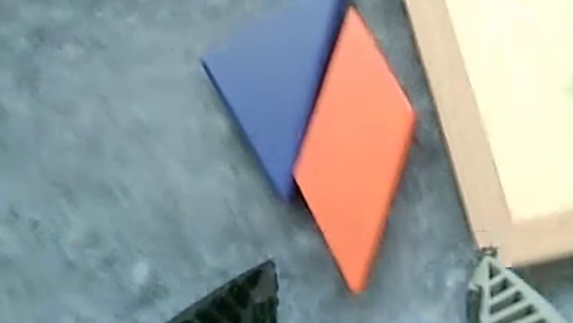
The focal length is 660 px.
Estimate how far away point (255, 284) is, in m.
0.121
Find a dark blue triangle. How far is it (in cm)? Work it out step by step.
Position in the image: (265, 74)
Edge pixels: (205, 54), (318, 86)
Apparent size = sqrt((318 - 205)^2 + (86 - 54)^2) = 117 px
Physical size ≈ 3.2 cm
Distance = focal length * physical size / apparent size = 660 * 3.2 / 117 = 18.1 cm
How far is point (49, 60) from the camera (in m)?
0.200
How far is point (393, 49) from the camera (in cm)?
17.9
